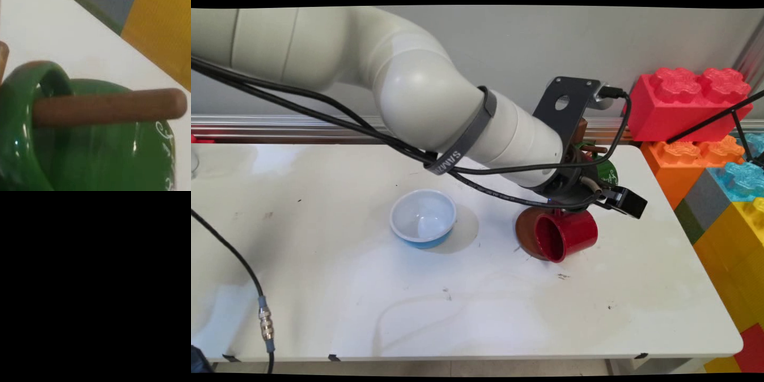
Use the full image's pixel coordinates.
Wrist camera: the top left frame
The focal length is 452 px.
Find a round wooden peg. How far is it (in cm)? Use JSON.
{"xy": [112, 106], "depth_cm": 13.4}
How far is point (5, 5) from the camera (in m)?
0.52
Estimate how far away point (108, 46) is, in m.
0.53
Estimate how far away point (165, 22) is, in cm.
83.0
